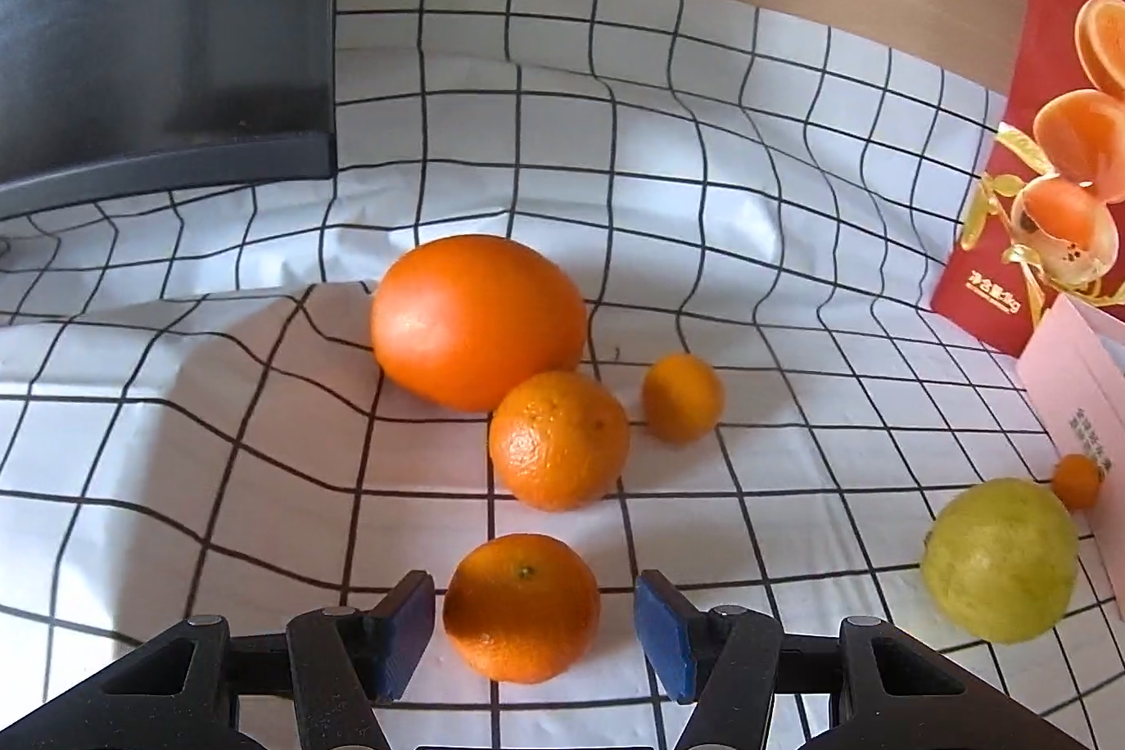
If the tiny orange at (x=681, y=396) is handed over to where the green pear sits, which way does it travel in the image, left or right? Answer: right
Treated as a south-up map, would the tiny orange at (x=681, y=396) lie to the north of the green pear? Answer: no
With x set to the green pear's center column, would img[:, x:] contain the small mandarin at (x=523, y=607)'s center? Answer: no
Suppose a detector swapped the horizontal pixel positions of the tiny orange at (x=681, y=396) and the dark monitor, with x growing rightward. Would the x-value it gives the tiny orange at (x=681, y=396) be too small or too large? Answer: too small
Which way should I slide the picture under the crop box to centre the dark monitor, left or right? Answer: right
